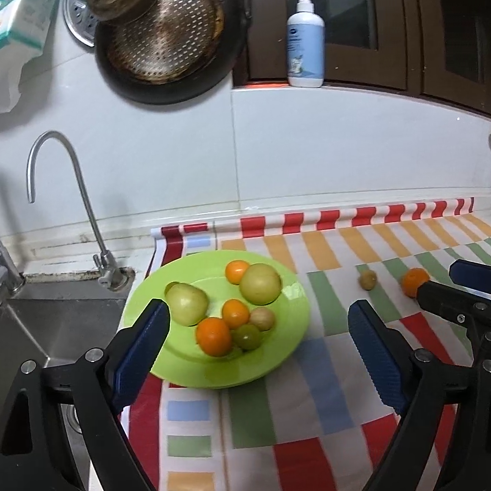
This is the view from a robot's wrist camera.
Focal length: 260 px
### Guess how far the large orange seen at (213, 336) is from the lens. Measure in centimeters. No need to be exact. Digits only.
23

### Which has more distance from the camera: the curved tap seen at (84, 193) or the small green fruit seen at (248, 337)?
curved tap

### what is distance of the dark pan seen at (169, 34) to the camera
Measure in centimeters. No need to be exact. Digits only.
25

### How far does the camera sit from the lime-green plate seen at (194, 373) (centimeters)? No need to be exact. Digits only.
22

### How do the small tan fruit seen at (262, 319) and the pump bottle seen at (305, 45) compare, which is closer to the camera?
small tan fruit

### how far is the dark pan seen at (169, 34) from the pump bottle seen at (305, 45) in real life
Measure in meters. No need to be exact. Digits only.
0.20

